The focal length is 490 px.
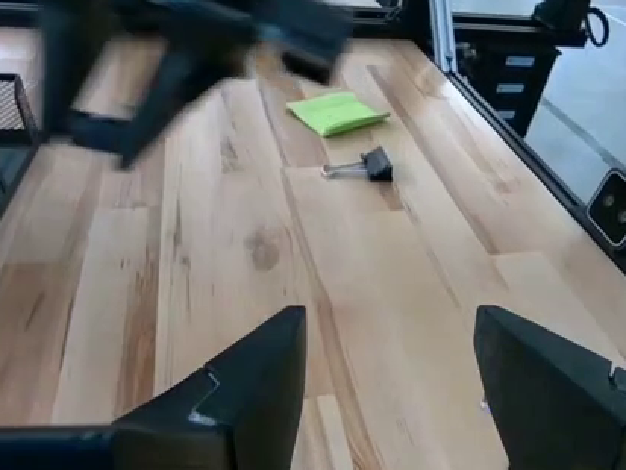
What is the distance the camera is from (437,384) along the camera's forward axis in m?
0.263

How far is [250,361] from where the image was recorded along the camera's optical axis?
7.6 centimetres

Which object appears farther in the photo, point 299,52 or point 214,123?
point 214,123

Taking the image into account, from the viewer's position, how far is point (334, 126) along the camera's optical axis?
1.509 ft

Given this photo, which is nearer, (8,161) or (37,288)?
(37,288)

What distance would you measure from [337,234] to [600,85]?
3.363 meters

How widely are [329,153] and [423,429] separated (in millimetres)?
260

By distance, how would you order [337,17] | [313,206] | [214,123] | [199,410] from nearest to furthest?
[199,410], [337,17], [313,206], [214,123]

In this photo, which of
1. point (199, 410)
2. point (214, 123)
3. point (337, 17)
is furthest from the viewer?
point (214, 123)

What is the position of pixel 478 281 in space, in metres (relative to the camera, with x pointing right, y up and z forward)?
(0.113, -0.031, 0.325)

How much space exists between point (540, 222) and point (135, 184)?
316mm

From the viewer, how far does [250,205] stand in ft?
1.219

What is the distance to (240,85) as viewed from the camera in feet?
1.727

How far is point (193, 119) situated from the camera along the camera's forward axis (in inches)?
18.28

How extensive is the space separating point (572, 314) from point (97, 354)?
0.285 metres

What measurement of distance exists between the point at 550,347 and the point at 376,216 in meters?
0.295

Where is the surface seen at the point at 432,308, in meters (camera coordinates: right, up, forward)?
(0.076, -0.046, 0.304)

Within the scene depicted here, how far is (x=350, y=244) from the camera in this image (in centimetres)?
34.5

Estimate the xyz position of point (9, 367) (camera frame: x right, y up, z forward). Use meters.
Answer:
(-0.151, -0.067, 0.257)

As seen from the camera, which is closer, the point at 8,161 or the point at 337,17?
the point at 337,17

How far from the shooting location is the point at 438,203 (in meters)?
0.390

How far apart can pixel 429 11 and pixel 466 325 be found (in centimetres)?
50.0

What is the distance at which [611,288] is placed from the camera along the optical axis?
327 mm
